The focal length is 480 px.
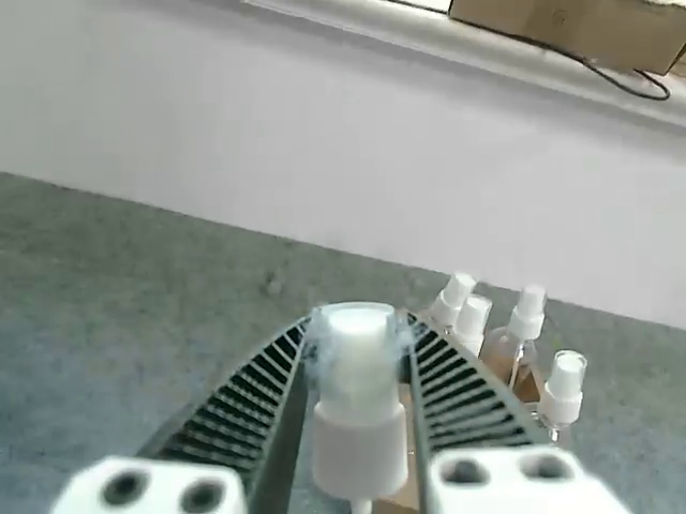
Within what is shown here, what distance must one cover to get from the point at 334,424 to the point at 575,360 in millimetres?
221

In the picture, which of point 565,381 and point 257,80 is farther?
point 257,80

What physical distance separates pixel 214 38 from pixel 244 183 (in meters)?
0.143

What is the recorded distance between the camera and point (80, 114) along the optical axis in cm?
48.4

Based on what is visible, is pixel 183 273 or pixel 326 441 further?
pixel 183 273

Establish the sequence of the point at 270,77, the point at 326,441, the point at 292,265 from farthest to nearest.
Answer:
the point at 292,265 > the point at 270,77 > the point at 326,441

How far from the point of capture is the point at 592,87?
396 mm

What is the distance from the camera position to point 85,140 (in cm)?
50.0

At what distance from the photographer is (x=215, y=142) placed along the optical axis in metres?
0.492

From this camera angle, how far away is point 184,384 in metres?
0.376

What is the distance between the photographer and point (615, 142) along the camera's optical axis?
46.4 centimetres

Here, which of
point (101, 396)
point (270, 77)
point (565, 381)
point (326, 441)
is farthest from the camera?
point (270, 77)

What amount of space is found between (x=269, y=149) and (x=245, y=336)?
192mm

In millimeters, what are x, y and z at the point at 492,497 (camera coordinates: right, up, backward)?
(22, -35, -70)

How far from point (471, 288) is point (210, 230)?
1.009 ft

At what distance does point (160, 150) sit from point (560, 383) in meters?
0.423

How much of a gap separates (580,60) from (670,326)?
0.377m

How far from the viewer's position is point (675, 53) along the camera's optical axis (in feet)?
1.197

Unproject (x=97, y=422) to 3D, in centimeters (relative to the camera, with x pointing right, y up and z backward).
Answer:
(-17.0, -11.6, -33.8)

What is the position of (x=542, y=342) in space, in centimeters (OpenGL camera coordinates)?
(21.2, -9.1, -51.1)

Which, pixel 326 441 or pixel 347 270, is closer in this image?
pixel 326 441

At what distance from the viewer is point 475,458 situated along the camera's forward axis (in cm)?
7.7

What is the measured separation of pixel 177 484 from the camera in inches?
2.92
